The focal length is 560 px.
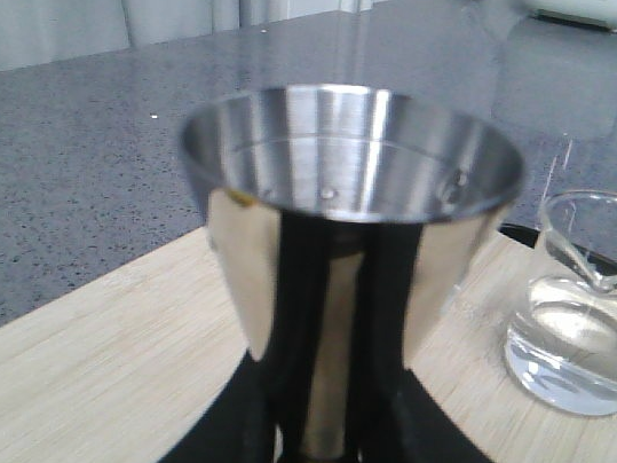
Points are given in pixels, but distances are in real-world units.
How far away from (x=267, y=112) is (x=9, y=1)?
1.622 feet

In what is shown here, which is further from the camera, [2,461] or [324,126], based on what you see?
[2,461]

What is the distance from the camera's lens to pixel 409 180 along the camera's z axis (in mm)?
106

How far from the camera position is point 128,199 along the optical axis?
0.326m

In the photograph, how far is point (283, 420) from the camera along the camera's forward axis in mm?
83

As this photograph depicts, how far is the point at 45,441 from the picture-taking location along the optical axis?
0.171 m

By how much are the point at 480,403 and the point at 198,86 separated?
1.284 feet

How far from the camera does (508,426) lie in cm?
18.5

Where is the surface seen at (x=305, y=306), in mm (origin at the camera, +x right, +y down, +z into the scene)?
(0, 9, 70)

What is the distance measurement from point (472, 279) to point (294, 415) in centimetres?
18.7

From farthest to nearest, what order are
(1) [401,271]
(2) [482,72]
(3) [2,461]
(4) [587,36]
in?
(4) [587,36] → (2) [482,72] → (3) [2,461] → (1) [401,271]

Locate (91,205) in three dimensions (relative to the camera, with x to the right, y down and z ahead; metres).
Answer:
(-0.121, -0.014, 0.318)

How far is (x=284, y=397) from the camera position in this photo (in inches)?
3.22

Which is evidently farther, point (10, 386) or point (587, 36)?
point (587, 36)

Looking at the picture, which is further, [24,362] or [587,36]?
[587,36]

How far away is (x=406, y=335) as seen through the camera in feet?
0.248

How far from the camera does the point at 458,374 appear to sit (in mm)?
203

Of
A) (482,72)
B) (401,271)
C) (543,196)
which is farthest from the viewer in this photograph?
(482,72)

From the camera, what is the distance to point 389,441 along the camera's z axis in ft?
0.254

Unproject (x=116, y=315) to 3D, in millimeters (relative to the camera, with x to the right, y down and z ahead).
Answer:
(-73, 32, 217)

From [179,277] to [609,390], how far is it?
16.8 cm

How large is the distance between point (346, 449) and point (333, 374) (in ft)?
0.041

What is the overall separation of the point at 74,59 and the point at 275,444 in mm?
539
